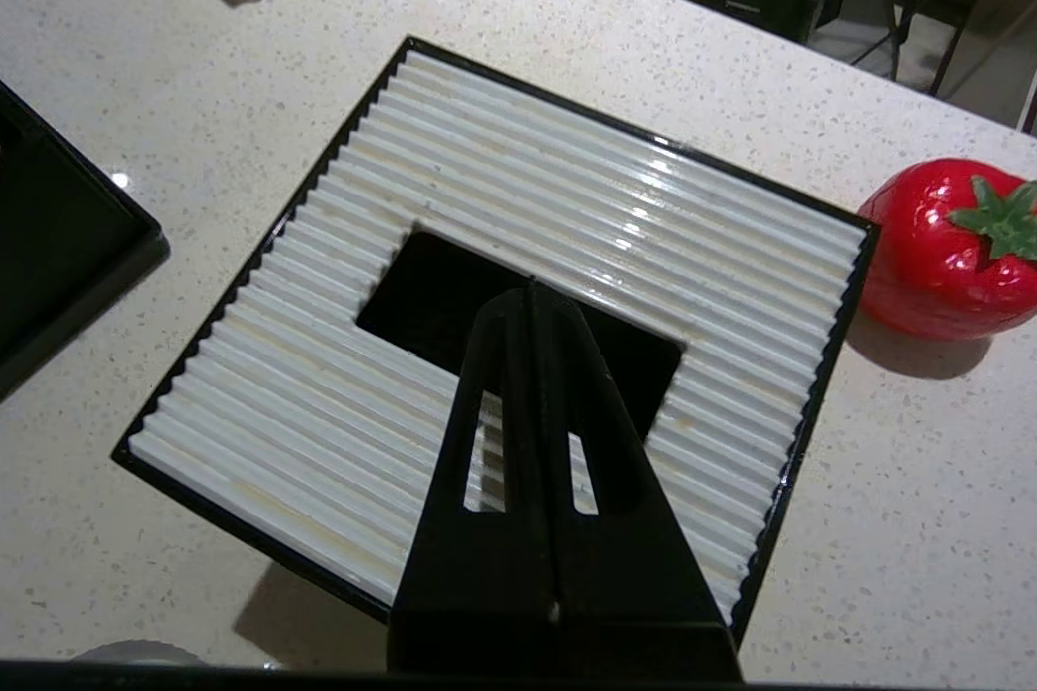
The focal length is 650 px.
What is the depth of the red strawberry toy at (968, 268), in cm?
27.8
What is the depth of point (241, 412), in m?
0.14
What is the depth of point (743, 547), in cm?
13.0
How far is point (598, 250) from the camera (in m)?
0.15
